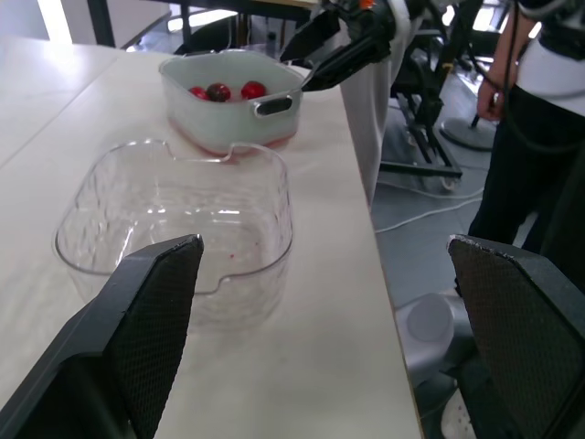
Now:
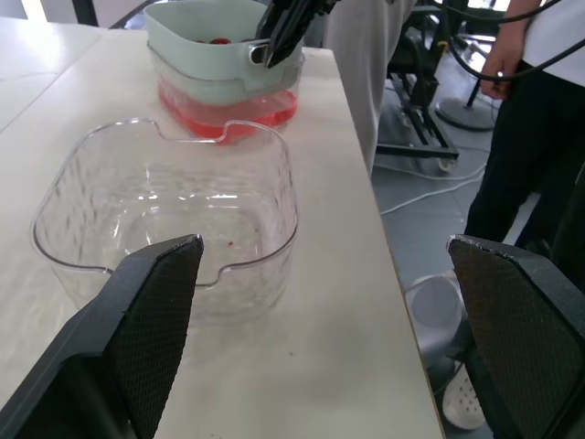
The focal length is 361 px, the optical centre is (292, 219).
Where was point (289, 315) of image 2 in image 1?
[283, 325]
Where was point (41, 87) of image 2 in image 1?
[61, 105]
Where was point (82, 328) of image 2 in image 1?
on the gripper
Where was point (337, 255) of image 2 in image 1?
[331, 270]
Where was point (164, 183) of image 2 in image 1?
[172, 198]
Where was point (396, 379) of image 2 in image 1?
[381, 387]
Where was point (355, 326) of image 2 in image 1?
[345, 336]
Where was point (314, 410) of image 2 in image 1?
[303, 413]
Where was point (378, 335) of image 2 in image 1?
[366, 346]
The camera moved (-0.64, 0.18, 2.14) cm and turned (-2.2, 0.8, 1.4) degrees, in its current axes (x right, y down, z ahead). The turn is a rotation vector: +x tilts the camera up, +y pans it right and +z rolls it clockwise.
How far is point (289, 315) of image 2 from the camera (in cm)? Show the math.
In image 1: (283, 325)
Lens distortion: small
Corrected for the turn = (283, 325) rotated by (2.2, -0.8, -1.4) degrees = (280, 310)
Parallax in x = 280 - 289 = -9 px, too small to triangulate
Depth by eye ≈ 25.1 cm
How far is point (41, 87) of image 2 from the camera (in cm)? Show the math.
In image 1: (61, 105)
Lens distortion: small
Corrected for the turn = (61, 105) rotated by (2.2, -0.8, -1.4) degrees = (48, 94)
Parallax in x = 48 - 41 = 7 px, too small to triangulate
Depth by eye ≈ 45.6 cm
